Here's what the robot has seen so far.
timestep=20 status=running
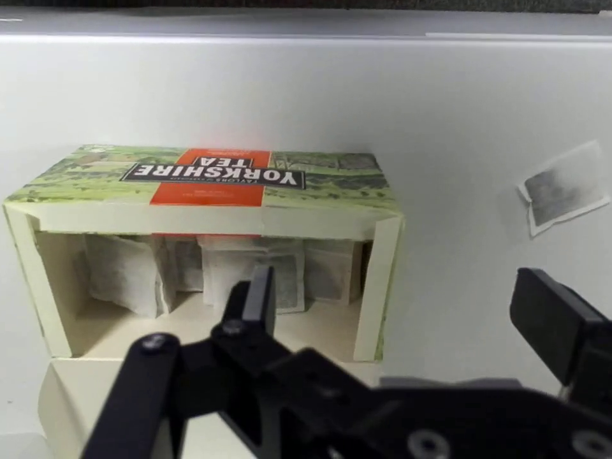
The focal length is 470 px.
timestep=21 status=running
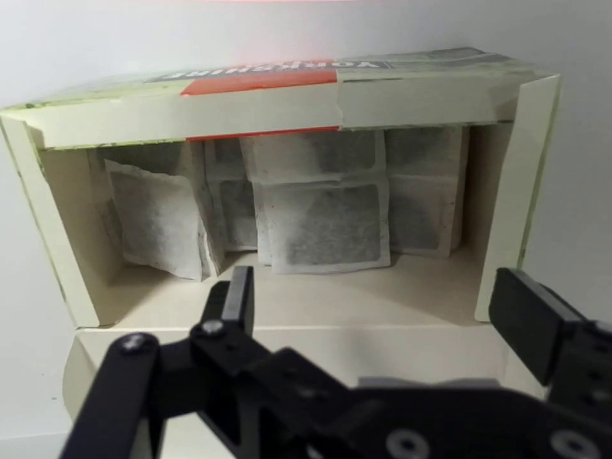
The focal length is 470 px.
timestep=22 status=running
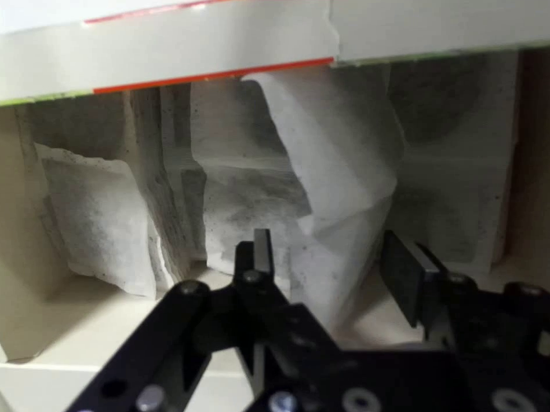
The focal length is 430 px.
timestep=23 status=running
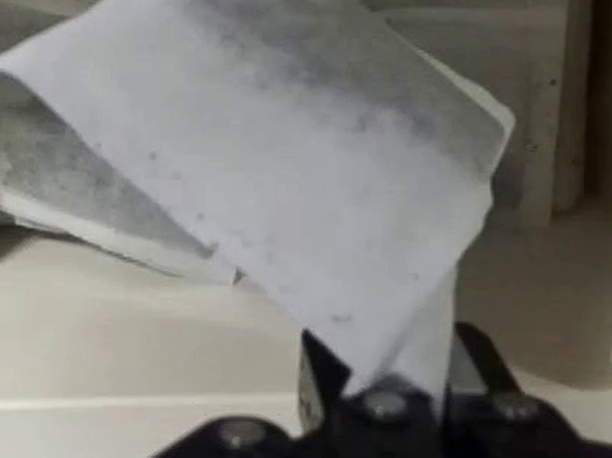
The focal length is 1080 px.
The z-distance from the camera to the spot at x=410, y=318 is 14.5 cm.
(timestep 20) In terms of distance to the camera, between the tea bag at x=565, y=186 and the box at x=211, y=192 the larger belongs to the tea bag.
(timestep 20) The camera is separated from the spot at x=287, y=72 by 36.7 cm.
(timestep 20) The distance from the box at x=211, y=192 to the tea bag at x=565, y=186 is 32.0 cm.
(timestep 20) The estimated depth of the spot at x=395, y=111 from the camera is 38.4 cm.
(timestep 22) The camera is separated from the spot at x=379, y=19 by 10.6 cm.
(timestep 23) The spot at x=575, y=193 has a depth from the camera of 28.2 cm.
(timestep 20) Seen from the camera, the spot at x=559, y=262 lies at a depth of 45.7 cm.
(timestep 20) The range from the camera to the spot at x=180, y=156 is 36.6 cm.
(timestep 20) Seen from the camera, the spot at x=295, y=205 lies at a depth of 27.9 cm.
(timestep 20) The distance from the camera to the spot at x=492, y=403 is 8.5 cm.
